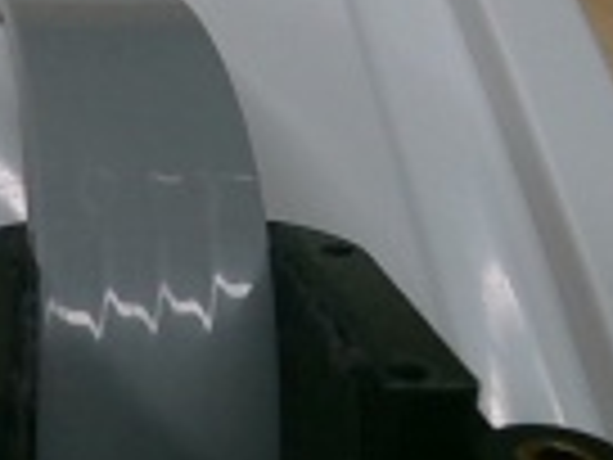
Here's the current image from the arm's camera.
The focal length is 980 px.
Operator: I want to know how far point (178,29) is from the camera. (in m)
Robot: 0.106 metres.
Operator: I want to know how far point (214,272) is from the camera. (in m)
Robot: 0.083 metres.
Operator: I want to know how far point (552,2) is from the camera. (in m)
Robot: 0.177 metres.
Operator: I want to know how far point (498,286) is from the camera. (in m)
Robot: 0.152 metres.
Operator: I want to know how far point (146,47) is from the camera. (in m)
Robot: 0.100 metres.
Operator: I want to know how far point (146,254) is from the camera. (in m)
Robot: 0.082 metres.
